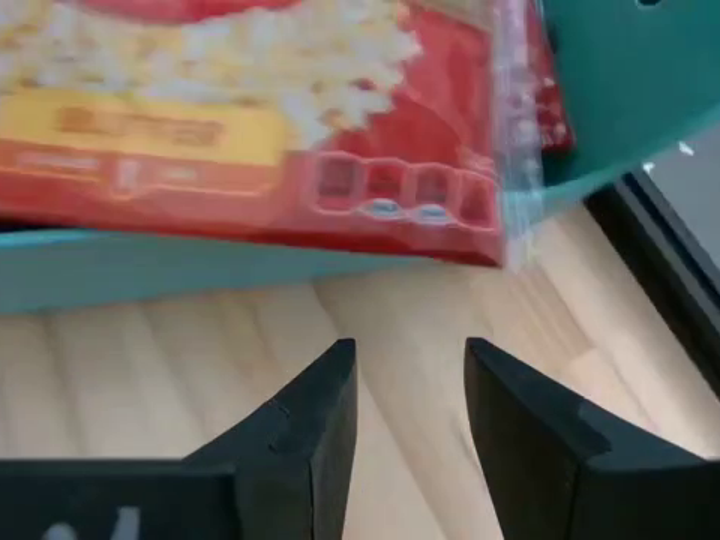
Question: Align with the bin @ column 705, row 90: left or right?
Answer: right

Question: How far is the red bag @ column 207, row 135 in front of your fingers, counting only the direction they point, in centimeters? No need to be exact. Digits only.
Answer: 2

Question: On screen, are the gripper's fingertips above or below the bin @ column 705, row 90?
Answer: Below.

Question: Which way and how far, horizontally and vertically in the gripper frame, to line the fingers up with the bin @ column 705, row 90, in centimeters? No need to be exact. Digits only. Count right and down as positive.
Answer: (7, -6)

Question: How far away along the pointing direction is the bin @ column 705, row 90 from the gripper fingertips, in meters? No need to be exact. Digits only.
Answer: 0.03

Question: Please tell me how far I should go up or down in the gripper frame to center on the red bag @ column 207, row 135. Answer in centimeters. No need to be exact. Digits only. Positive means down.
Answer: -5

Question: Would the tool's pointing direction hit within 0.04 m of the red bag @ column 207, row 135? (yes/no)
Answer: No.

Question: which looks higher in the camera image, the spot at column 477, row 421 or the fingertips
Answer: The fingertips.

